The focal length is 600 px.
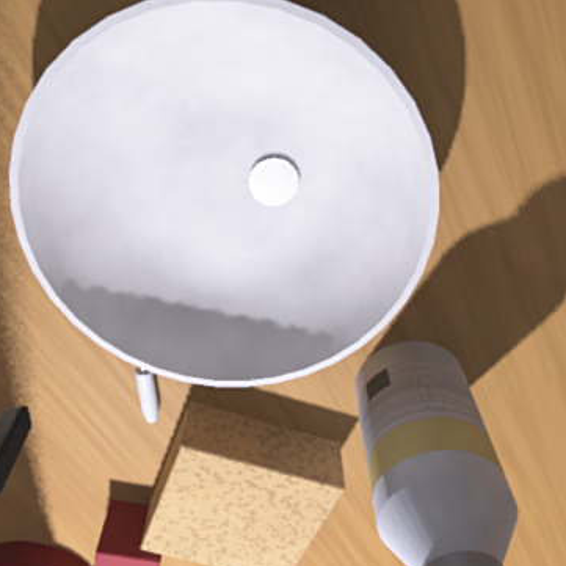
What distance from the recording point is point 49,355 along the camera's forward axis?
0.30 meters

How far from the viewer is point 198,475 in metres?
0.30

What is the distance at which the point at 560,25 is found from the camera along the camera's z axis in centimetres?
22.2

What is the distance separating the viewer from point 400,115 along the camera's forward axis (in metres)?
0.21

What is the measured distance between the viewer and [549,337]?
0.29 metres

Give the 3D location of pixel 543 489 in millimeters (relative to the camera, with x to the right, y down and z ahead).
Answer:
(149, 119, 352)

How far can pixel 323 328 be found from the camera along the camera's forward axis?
0.854 feet

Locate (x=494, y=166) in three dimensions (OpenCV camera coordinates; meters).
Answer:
(0.086, -0.047, 0.250)

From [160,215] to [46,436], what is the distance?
158 millimetres

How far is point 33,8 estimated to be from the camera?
0.708ft

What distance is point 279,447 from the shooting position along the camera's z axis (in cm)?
31.1
